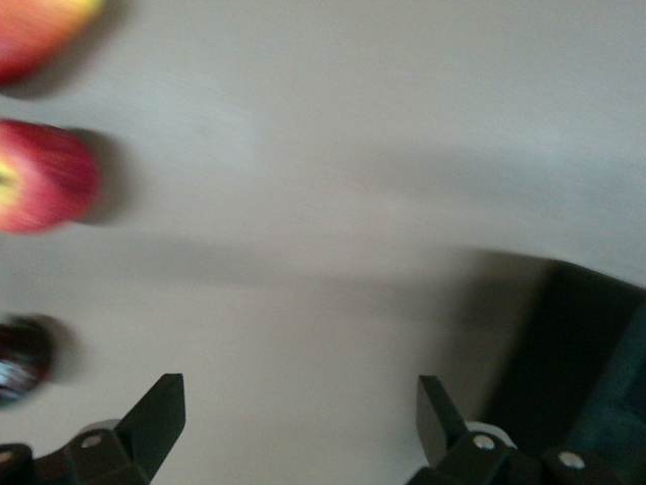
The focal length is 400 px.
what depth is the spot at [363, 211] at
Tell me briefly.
Looking through the camera, the spot at [363, 211] is about 0.287 meters away.
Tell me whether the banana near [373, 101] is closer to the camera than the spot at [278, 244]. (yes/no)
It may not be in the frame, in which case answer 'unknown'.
unknown
